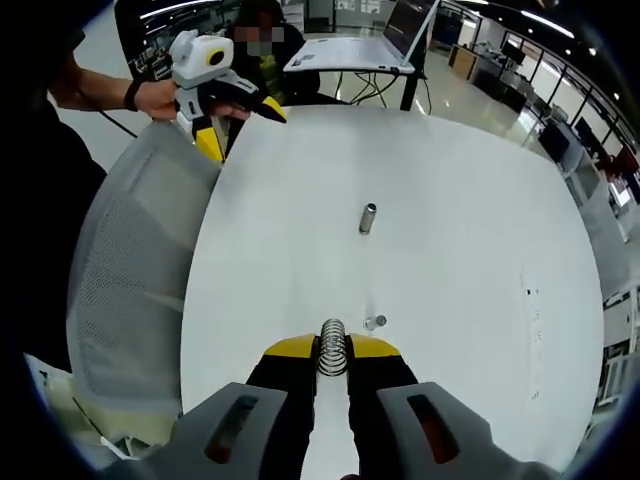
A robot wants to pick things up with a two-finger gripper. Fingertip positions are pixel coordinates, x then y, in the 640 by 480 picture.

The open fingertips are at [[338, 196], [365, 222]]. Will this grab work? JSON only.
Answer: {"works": false, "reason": "finger_hits_object"}

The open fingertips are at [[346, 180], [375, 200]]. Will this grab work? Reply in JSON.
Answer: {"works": false, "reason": "misses"}

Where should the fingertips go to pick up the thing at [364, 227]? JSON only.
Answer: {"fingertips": [[354, 217], [379, 225]]}

